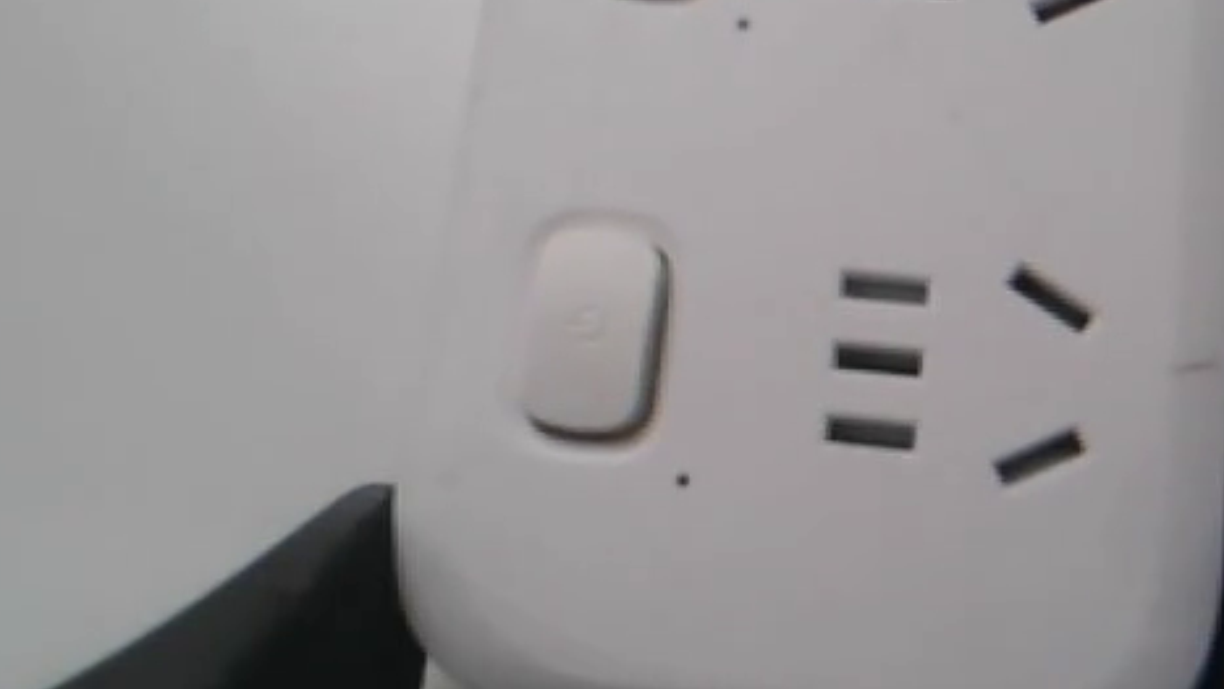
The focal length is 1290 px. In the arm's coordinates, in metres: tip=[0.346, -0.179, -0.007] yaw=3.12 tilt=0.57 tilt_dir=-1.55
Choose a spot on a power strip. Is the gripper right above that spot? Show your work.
Power strip: pixel (824, 441)
Going straight down, the gripper lands at: (810, 623)
Offset right in the image ≈ 0.002 m
Offset up in the image ≈ 0.016 m
Image right, in the arm's axes = (cos(yaw), sin(yaw)) = (cos(3.12), sin(3.12)) = (-1.000, 0.022)
Image up, in the arm's axes = (-sin(yaw), cos(yaw)) = (-0.022, -1.000)
Move = offset right × image right + offset up × image up = 0.002 × (-1.000, 0.022) + 0.016 × (-0.022, -1.000) = (-0.002, -0.016) m
Target = tip + move = (0.346, -0.179) + (-0.002, -0.016) = (0.344, -0.195) m
Distance to move = √((-0.002)² + (-0.016)²) = 0.016 m
Lined up (within 0.02 m)? 0.016 < 0.02, so yes
